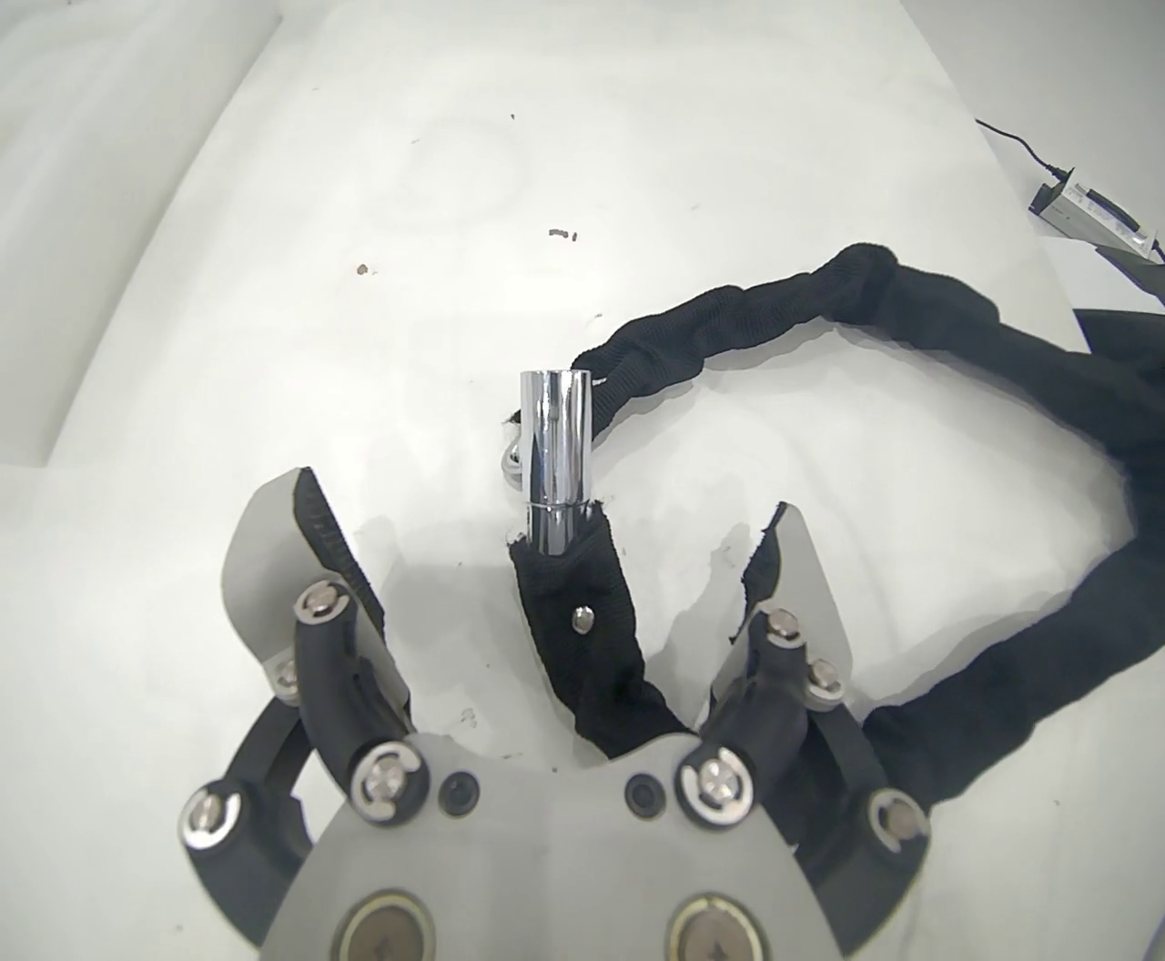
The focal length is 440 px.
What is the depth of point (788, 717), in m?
0.072
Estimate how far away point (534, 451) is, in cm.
11.6
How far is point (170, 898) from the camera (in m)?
0.113
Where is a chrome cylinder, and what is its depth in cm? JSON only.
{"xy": [555, 447], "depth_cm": 11.4}
